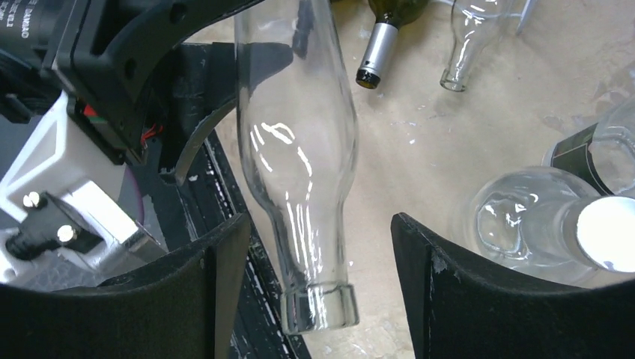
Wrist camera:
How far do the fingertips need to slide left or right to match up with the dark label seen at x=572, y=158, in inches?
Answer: right by 8.4 inches
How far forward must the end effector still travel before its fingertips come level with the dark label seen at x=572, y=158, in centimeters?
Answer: approx. 10.6 centimeters
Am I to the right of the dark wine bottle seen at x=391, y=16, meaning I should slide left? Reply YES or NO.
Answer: NO
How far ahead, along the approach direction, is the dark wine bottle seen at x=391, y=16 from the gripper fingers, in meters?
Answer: approx. 0.290 meters
